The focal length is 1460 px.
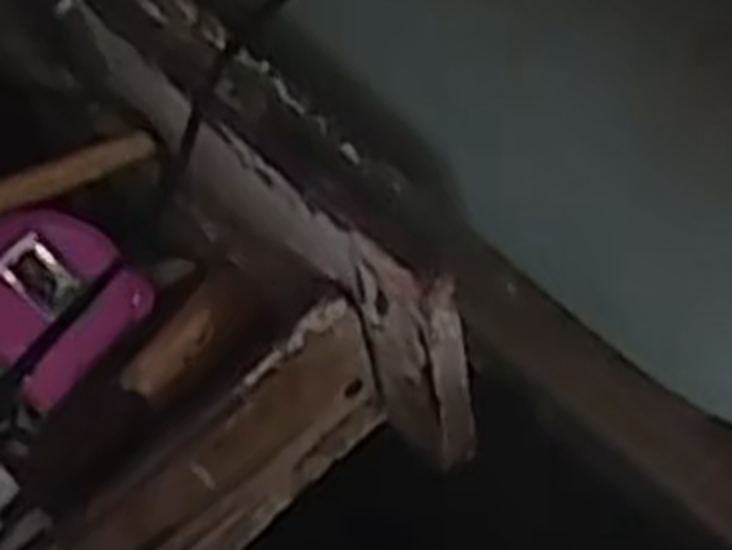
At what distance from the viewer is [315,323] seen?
48.0 cm

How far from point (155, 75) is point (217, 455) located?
124 mm

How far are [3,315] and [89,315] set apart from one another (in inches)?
1.05

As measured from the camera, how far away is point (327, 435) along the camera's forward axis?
1.725 ft

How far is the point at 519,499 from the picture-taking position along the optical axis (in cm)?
106.5

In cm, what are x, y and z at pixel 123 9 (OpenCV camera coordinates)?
(-7.6, -8.4, 49.0)

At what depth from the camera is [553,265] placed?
46.2cm

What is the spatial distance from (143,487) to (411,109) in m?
0.145

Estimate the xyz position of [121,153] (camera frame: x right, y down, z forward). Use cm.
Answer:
(-8.5, -4.2, 53.3)

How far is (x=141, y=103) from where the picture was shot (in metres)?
0.518

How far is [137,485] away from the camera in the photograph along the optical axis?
0.455 metres

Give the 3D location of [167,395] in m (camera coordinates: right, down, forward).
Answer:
(-0.065, 0.040, 0.492)

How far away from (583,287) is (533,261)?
0.019 meters

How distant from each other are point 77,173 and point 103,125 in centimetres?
4.3

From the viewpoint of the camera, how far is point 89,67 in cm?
52.1

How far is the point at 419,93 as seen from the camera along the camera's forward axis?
445 mm

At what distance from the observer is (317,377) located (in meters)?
0.484
